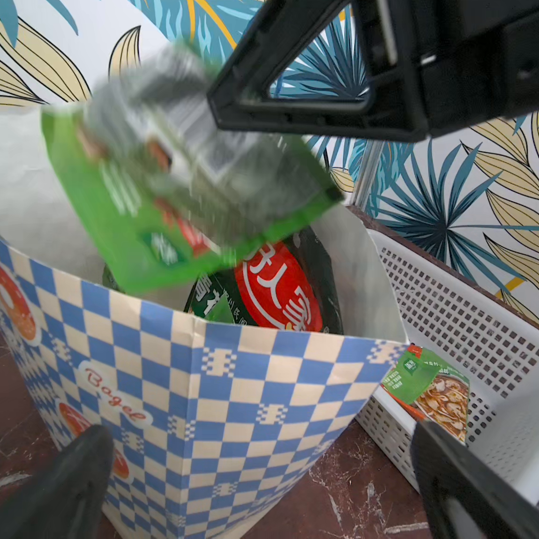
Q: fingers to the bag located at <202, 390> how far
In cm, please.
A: 3.2 cm
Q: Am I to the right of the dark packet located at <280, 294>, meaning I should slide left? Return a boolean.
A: false
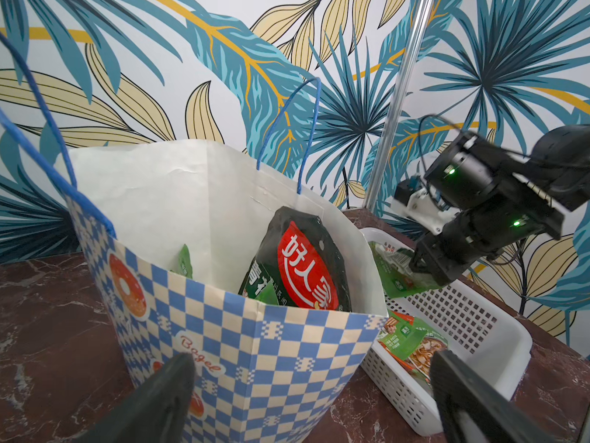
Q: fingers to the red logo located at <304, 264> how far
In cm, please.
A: 15.5 cm
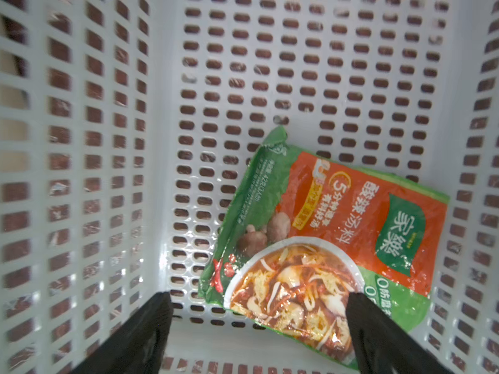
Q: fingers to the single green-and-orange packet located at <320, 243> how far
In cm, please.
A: 6.4 cm
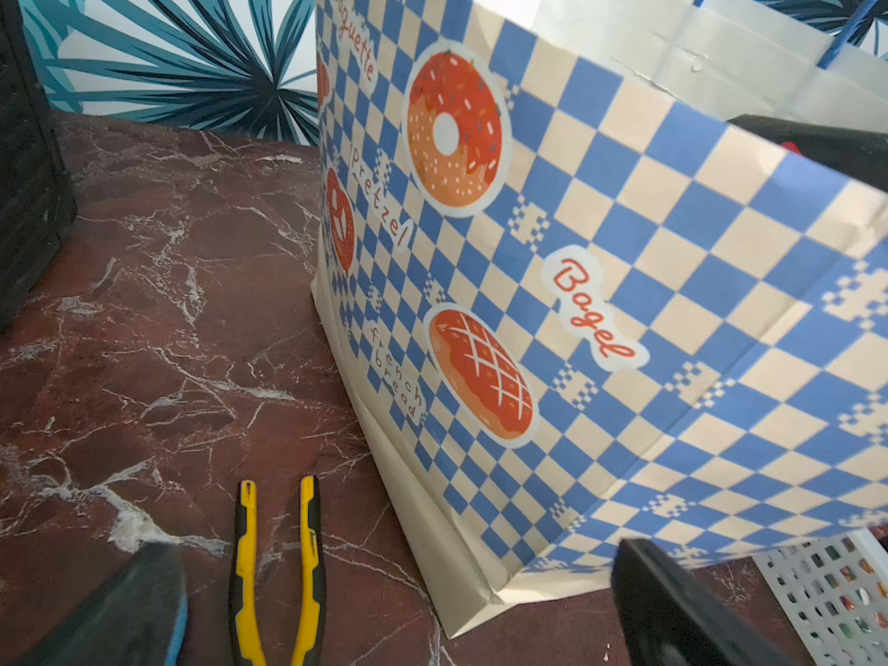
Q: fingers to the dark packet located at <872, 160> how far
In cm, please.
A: 21.4 cm
